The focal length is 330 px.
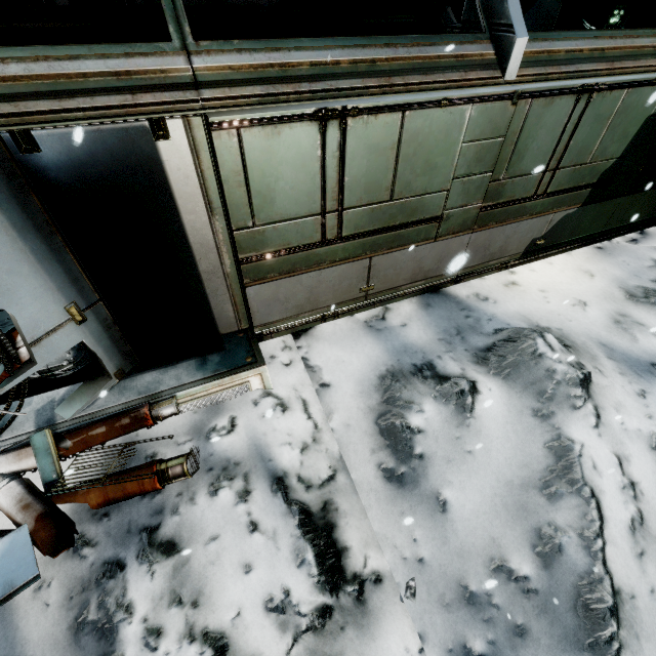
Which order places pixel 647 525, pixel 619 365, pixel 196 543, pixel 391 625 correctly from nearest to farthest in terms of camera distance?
pixel 196 543 < pixel 391 625 < pixel 647 525 < pixel 619 365

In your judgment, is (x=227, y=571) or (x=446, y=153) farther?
(x=446, y=153)

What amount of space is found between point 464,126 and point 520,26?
124 cm

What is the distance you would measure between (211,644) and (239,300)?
3.40 m

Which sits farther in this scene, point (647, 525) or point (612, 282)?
point (612, 282)

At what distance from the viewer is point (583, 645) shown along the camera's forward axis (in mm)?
2941

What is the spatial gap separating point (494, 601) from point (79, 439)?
15.0 feet

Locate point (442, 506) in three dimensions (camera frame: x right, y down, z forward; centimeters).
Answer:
(126, 197, 360)

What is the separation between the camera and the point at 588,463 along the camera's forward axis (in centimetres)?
356

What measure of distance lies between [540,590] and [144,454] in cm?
431

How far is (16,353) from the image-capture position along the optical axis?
3.11m

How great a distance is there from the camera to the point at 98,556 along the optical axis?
2.97 metres

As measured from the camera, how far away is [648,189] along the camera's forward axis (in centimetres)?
636

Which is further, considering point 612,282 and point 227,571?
point 612,282

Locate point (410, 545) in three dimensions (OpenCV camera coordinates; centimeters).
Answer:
(89, 234, 352)

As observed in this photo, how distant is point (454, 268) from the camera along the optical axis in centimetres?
560

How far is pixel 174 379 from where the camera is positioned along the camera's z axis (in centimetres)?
418

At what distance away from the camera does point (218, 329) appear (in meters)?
4.64

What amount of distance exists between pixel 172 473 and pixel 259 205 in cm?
293

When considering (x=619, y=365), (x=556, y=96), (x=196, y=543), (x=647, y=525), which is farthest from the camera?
(x=619, y=365)

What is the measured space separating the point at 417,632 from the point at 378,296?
13.3 feet

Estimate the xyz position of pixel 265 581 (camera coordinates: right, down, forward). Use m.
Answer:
(-0.52, 2.13, 2.76)

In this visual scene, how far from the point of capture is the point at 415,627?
3.17 m
